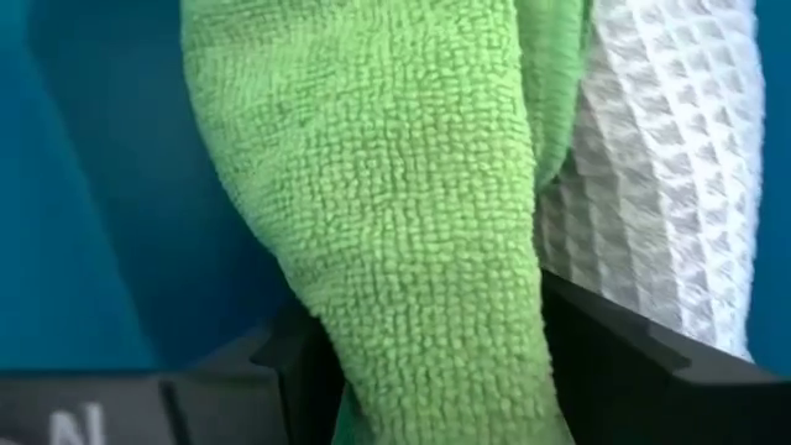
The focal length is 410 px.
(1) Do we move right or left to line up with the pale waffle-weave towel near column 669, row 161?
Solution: right
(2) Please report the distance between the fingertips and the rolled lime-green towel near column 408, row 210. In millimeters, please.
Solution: ~44 mm
